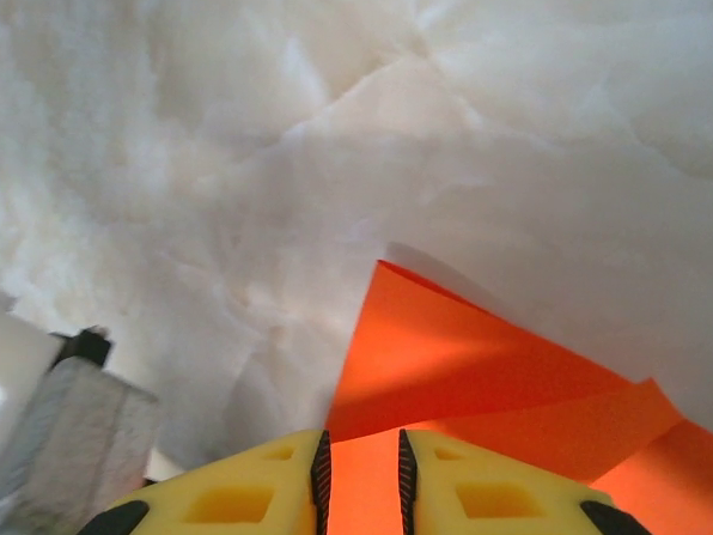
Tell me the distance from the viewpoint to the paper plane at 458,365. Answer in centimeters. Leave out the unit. 11.6
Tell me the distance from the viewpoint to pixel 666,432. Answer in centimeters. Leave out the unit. 9.0
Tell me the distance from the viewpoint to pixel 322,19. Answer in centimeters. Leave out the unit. 13.4
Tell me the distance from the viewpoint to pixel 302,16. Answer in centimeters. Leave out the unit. 13.8
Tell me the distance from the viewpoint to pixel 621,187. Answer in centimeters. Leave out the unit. 9.2
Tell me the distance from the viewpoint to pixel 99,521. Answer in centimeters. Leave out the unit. 6.0
